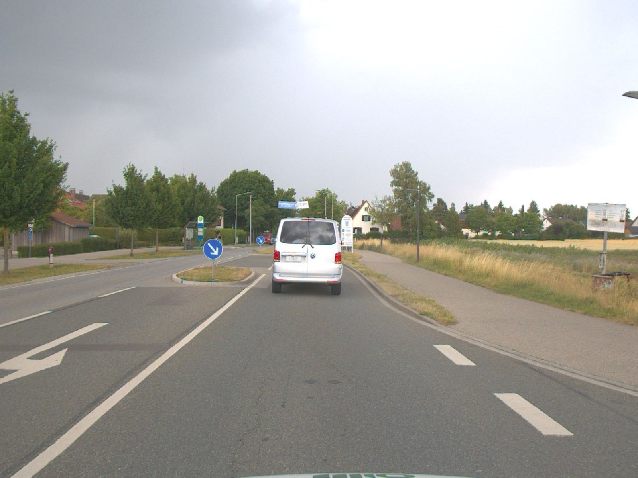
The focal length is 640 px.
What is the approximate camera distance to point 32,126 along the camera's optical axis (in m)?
28.4

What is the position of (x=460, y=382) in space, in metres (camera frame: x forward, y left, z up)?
(6.90, -1.52, -1.48)

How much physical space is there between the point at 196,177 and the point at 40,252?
76.1 ft

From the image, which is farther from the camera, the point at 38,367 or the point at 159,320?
the point at 159,320

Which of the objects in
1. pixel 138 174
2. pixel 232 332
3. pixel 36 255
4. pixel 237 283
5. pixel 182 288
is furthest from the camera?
pixel 138 174

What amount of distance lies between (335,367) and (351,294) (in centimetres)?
970

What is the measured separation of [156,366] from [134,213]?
133 ft

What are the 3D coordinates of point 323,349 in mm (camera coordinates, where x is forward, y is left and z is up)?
(8862, -66, -1443)

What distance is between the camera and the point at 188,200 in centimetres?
6314

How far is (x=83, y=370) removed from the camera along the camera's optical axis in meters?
7.18

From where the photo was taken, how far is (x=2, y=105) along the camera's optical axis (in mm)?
27867

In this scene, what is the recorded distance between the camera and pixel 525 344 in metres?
9.55

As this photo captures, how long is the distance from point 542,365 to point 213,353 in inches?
163

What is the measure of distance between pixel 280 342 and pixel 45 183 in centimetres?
2182

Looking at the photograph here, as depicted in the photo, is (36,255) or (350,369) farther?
(36,255)

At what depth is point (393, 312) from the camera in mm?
13367

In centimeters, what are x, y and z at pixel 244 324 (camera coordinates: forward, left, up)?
(1108, 128, -140)

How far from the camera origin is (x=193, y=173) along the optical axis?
6622 centimetres

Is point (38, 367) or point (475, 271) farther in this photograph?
point (475, 271)

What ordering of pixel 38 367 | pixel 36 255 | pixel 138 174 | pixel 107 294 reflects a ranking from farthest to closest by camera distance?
pixel 138 174 → pixel 36 255 → pixel 107 294 → pixel 38 367

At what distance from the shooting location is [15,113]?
28.0 m

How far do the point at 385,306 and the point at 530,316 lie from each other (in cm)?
330

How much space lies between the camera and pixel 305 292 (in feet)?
57.3
